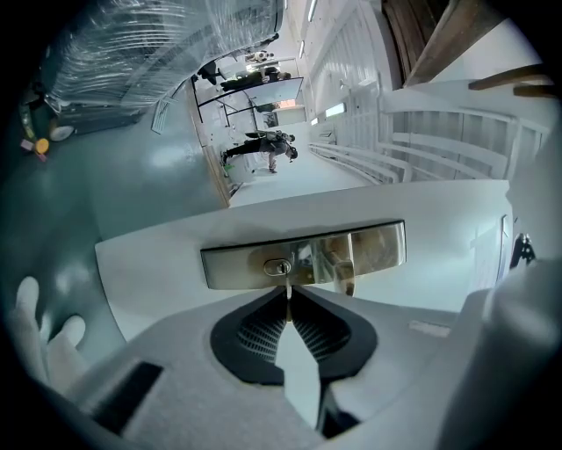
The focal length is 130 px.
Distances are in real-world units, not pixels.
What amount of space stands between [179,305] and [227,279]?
137 mm

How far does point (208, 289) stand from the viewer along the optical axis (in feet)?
0.604

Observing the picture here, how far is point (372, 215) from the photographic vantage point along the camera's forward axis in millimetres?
168

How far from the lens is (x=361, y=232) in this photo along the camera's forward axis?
164 millimetres

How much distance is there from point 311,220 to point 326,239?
0.104 feet

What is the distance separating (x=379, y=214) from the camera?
0.548 ft

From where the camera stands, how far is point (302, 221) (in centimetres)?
17.3

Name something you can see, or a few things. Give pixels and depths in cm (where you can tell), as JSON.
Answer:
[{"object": "brushed-metal lock plate", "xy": [238, 268], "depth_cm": 17.4}, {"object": "thin silver key", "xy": [289, 296]}, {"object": "keyhole", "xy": [278, 266], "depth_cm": 16.8}, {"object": "lever handle", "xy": [344, 264]}]

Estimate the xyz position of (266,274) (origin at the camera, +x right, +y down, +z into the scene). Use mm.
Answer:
(-21, 68, 171)

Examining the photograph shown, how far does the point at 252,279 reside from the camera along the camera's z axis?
17.3 centimetres

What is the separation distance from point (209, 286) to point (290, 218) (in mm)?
163

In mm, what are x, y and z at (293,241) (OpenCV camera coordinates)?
(15, 22, 167)

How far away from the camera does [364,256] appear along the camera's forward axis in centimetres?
16.3

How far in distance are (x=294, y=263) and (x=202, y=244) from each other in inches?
5.50

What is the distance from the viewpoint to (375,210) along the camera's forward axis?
16.8cm
